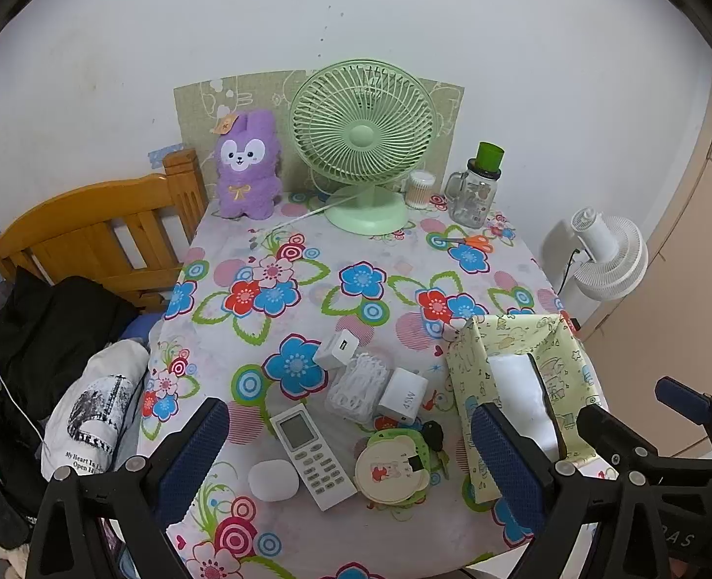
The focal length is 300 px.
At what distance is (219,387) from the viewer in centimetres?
34.4

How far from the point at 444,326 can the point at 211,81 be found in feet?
2.06

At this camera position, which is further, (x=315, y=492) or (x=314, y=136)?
(x=314, y=136)

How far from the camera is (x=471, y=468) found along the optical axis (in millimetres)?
281

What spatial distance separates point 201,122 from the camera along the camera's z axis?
0.50 m

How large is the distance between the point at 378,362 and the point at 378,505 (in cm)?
17.4

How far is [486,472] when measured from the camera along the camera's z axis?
0.25 meters

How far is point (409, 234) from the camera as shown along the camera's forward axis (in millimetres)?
582

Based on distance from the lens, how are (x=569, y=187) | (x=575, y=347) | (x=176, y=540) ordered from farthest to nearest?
(x=569, y=187)
(x=575, y=347)
(x=176, y=540)

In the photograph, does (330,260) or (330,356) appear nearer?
(330,356)

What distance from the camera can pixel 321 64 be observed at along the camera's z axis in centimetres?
45.9

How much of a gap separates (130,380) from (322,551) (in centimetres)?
50.3

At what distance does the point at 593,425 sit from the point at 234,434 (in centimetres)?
34.8

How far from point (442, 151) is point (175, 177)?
594 millimetres

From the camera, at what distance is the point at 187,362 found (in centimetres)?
36.1

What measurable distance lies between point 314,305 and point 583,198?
910 millimetres

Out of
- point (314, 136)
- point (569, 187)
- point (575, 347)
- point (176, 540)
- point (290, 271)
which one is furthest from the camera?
point (569, 187)

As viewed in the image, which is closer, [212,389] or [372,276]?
[212,389]

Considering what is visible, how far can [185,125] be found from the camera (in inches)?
19.41

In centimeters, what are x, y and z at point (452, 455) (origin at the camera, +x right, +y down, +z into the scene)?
(11.8, 19.6, 30.8)

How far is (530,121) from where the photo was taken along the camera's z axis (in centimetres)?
56.4

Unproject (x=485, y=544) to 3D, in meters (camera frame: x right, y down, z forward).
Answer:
(0.153, 0.287, 0.227)

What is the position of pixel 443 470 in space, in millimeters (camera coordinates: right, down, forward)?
(104, 209, 294)
